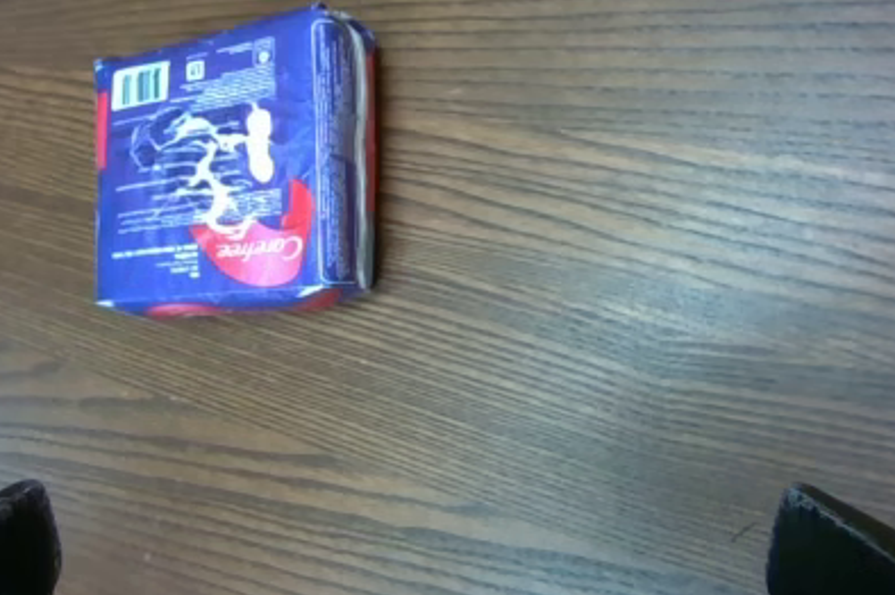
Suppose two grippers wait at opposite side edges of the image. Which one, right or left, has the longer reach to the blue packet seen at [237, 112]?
right
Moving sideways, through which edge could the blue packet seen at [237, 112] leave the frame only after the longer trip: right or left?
right
